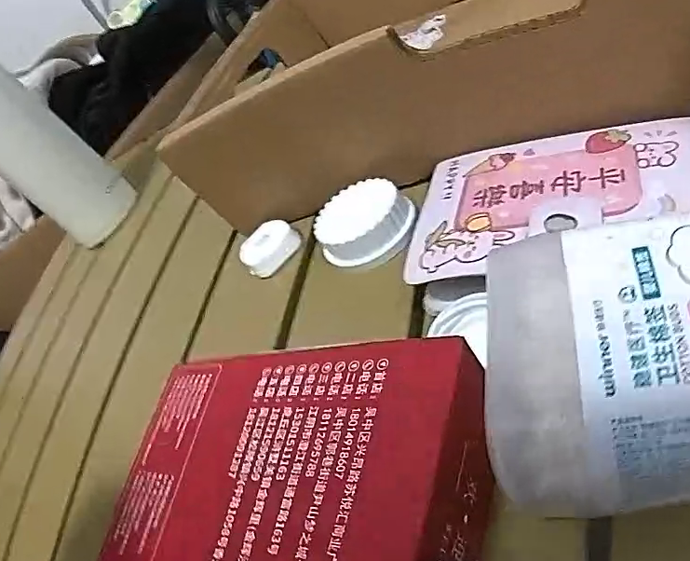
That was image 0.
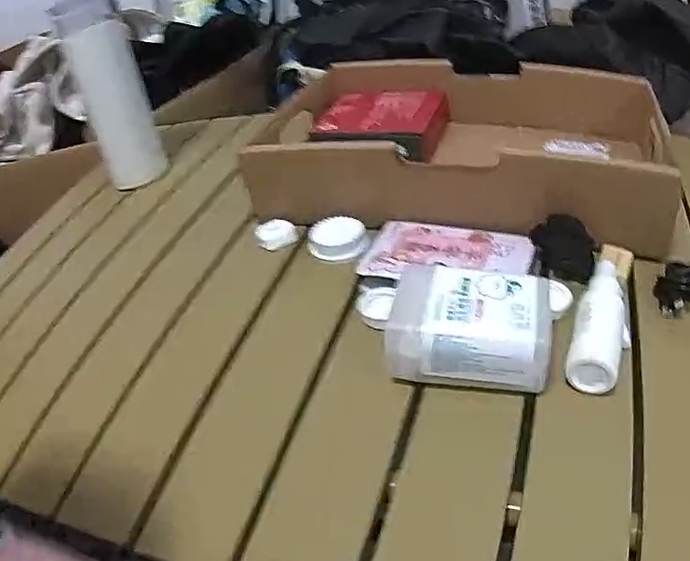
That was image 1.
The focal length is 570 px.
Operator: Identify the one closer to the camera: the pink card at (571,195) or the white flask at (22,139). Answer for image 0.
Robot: The pink card
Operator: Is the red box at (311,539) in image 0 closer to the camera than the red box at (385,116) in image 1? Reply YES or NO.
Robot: YES
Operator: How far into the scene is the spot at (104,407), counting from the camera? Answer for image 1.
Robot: 32.7 cm
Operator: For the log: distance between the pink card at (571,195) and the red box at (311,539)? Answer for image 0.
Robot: 12.6 cm
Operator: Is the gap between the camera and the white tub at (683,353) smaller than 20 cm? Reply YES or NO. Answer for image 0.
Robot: YES
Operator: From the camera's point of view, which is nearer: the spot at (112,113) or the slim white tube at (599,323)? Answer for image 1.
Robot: The slim white tube at (599,323)
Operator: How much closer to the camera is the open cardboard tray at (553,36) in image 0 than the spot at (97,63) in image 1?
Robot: 31.7 cm
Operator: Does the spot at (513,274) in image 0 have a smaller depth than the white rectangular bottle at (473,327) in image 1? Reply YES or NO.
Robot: YES
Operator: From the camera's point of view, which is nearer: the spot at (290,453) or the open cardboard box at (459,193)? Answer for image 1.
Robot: The spot at (290,453)
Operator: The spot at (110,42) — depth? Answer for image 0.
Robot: 63.4 cm
